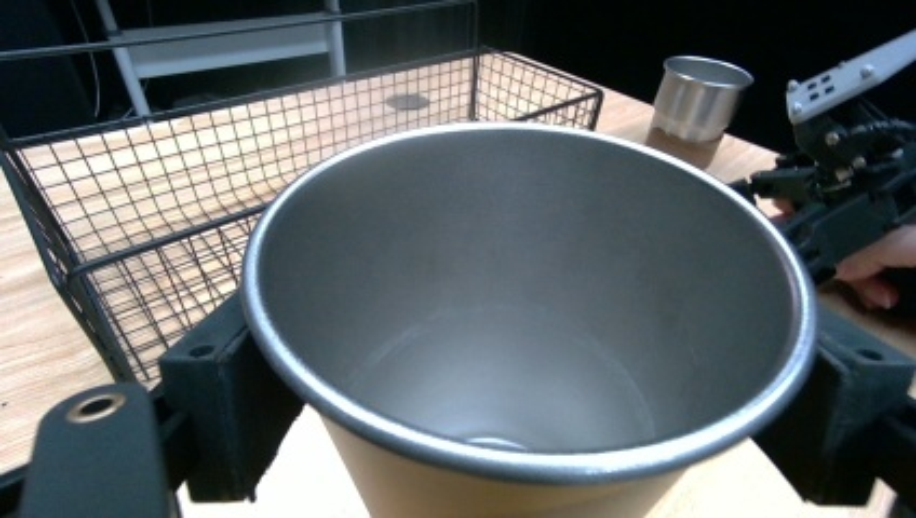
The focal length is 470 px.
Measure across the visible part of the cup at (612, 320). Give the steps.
True span ≈ 6.8 cm
Edge pixels: (249, 320), (815, 320)
Span in pixels = 815 - 249 = 566 px
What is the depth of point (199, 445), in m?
0.07
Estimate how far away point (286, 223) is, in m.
0.07
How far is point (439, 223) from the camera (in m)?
0.10
